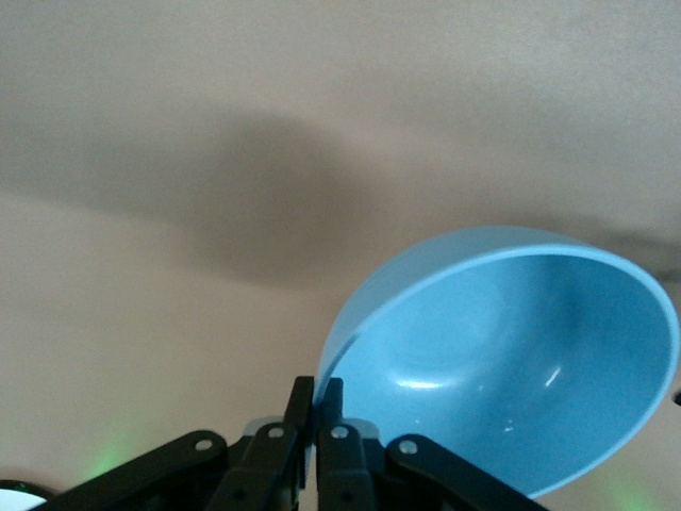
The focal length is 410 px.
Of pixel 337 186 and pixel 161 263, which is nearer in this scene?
pixel 337 186

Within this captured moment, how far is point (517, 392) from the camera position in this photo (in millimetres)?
189

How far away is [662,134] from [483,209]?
13.6cm

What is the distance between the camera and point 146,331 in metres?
0.38

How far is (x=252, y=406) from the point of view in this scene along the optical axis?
432mm

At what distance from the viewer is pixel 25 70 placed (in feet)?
0.87

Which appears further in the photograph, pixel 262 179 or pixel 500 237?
pixel 262 179

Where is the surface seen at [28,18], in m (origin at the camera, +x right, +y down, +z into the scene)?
(-0.193, -0.148, 0.252)

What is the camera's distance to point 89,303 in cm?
36.1

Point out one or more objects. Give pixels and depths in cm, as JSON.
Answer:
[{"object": "tilted bowl", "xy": [511, 351], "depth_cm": 19.1}]

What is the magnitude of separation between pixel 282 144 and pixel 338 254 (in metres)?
0.10

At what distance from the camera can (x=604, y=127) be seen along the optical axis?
11.67 inches

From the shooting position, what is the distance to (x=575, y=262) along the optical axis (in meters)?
0.16

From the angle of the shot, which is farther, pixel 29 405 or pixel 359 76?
pixel 29 405

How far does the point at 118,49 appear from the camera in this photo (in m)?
0.26

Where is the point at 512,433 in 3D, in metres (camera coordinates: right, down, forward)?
(0.076, 0.078, 0.184)

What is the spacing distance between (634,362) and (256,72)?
26.1 cm

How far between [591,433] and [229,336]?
30.1 centimetres
